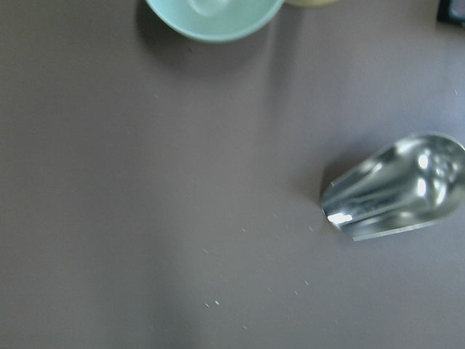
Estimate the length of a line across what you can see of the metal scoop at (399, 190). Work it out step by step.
Actual size ≈ 9.3 cm
Endpoints: (379, 152), (419, 227)
Size in the image = √((419 − 379)² + (227 − 152)²) = 85 px
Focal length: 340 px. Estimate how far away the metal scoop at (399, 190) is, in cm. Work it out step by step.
Depth = focal length × actual size / size in the image = 340 × 9.3 / 85 = 37.2 cm
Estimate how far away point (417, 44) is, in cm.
36.9
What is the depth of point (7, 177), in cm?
33.4
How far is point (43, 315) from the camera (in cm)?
35.0
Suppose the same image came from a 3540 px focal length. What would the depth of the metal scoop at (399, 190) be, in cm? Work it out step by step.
Depth = focal length × actual size / size in the image = 3540 × 9.3 / 85 = 387.3 cm
